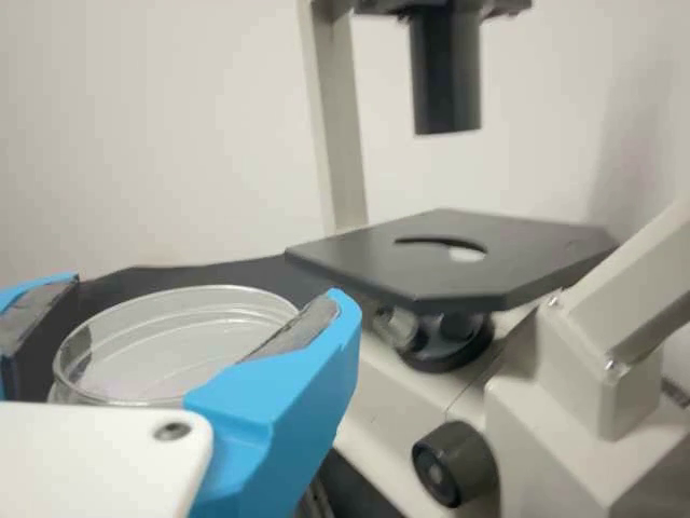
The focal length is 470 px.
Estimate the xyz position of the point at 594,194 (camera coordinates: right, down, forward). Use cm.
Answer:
(22.9, -5.8, 43.7)

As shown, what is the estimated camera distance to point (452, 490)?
0.869 ft

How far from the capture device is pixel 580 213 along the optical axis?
454mm

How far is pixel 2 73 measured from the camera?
0.960 metres

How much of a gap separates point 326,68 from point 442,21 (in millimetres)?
143

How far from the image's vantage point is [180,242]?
109.1 cm

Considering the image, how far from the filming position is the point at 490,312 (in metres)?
0.246

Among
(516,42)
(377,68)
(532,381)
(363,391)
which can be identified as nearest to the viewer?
(532,381)

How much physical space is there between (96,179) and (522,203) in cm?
91.1

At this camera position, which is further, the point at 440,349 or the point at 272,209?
the point at 272,209

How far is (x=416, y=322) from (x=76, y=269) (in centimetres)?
102.2

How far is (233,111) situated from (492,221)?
773 mm

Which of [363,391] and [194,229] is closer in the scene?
[363,391]

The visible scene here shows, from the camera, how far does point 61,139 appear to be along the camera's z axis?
1.006 meters

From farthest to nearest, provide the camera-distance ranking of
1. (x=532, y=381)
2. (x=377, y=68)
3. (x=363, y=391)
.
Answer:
1. (x=377, y=68)
2. (x=363, y=391)
3. (x=532, y=381)

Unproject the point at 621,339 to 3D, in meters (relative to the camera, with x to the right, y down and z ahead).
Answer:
(0.131, 0.039, 0.226)

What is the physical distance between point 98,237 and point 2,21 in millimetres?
461

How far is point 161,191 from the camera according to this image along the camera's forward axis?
105.2 cm

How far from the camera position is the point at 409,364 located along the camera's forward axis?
34.1 cm

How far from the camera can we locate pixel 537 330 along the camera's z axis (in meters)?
0.259

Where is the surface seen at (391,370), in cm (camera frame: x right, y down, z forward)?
(3.4, 8.5, 35.2)

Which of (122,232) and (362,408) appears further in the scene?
(122,232)

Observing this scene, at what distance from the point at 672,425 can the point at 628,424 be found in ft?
0.089
